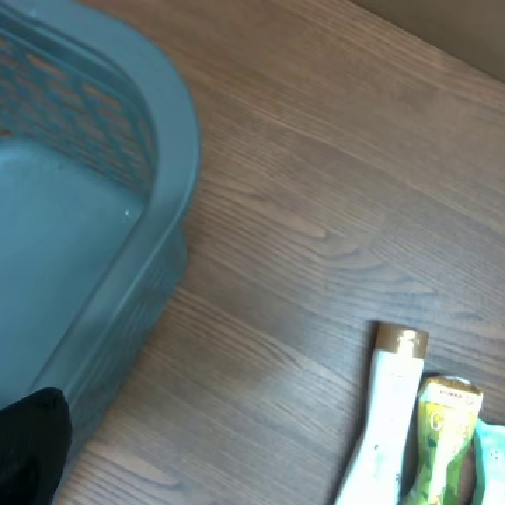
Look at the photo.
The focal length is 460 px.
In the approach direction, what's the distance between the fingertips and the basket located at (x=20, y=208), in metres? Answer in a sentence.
The gripper's remaining advance to be level with the basket located at (x=20, y=208) is 0.337 metres.
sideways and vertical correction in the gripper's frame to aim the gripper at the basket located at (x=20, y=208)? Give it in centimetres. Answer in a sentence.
To center the basket located at (x=20, y=208) on the tool axis, the gripper moves 26.8 centimetres to the left and 7.9 centimetres down.
